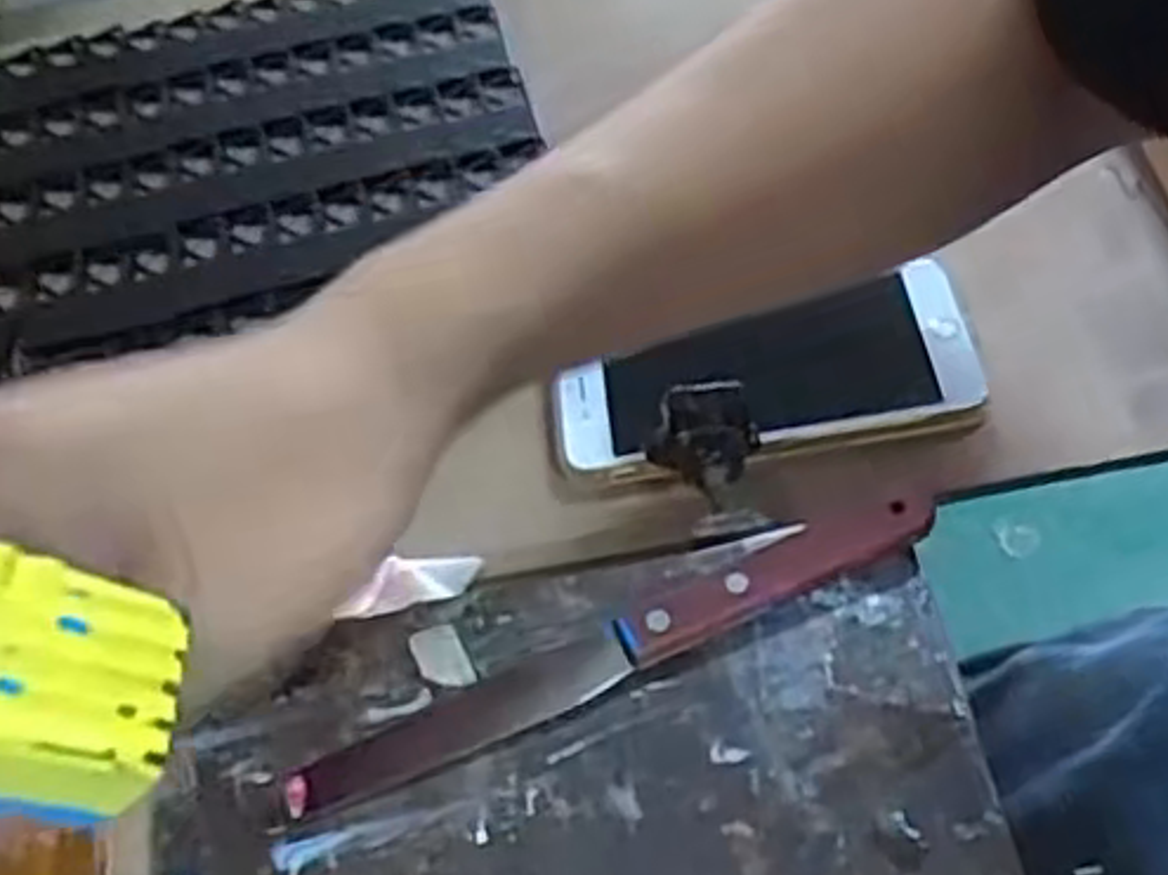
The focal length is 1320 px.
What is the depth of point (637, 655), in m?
0.344
